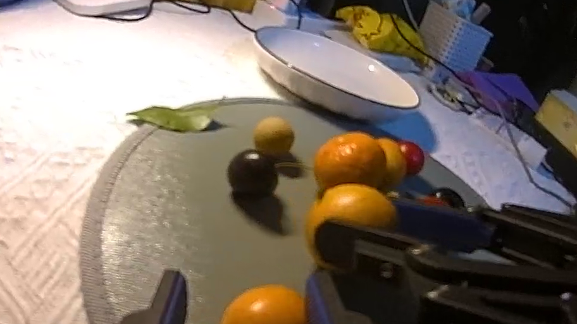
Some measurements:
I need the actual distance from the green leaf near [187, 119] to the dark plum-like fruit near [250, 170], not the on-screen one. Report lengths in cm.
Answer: 7.5
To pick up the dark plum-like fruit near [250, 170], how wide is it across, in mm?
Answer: 25
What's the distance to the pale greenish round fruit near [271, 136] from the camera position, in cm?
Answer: 23.2
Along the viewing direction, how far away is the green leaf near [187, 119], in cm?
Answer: 24.6
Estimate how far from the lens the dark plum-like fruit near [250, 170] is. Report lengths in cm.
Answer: 19.4
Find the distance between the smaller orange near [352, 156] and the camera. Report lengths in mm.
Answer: 209
